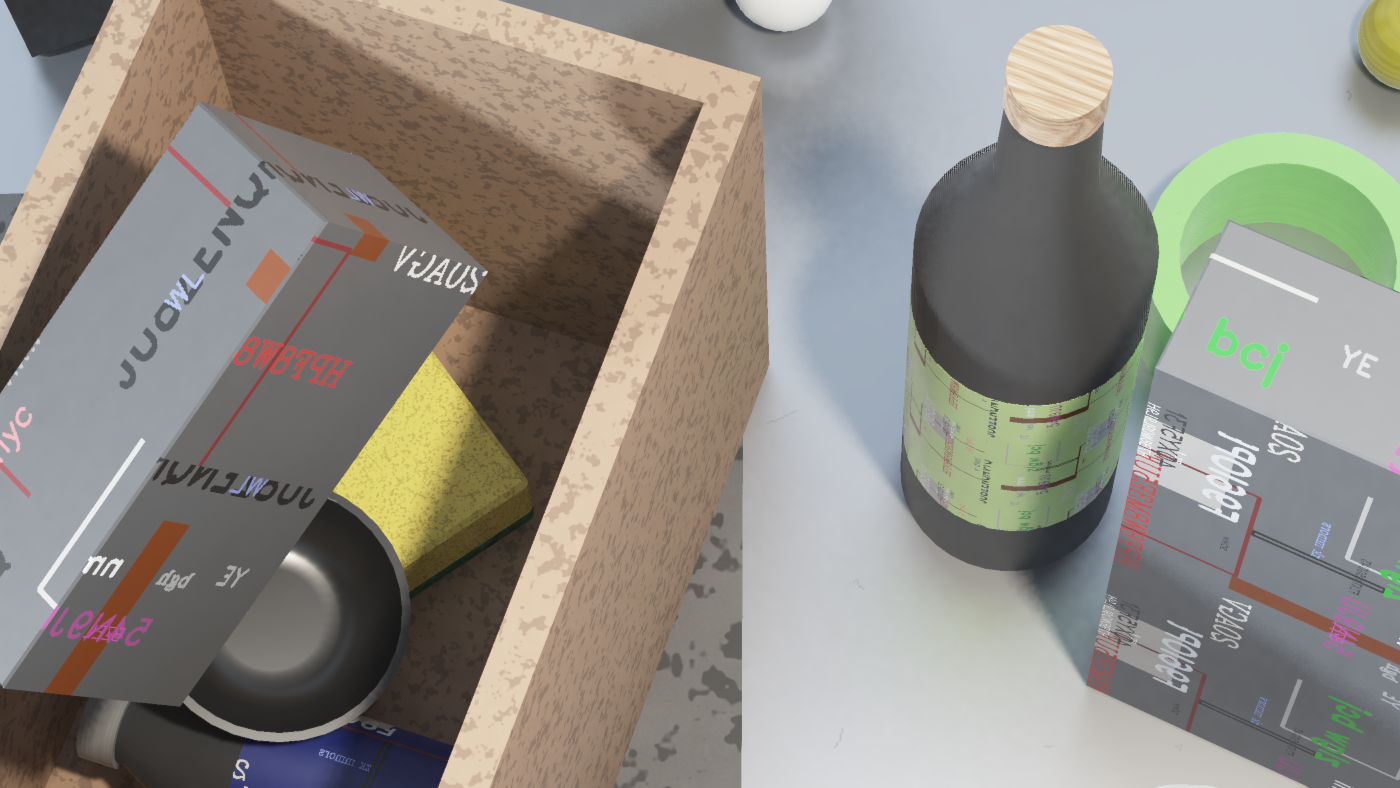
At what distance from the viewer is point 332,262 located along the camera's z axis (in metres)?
1.01

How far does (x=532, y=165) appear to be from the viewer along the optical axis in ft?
3.90

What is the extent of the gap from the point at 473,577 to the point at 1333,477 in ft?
1.22

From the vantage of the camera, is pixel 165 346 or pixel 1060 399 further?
pixel 1060 399

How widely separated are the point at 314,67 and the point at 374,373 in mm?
159

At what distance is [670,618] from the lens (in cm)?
126.0

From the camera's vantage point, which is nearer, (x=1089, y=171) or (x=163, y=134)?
(x=1089, y=171)

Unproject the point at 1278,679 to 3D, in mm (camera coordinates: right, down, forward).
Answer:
(187, 92, 1166)

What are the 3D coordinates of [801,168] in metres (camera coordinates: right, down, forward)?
(0.038, -0.084, 1.341)

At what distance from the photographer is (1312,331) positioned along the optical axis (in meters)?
1.01

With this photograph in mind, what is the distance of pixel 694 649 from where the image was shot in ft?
4.16

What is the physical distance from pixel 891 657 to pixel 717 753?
0.230 feet

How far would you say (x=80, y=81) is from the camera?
111.4 cm

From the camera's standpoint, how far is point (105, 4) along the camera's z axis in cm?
132.3

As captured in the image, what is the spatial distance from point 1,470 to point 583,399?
0.31 m

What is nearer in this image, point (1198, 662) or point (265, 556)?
point (265, 556)

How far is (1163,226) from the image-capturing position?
1.27 metres
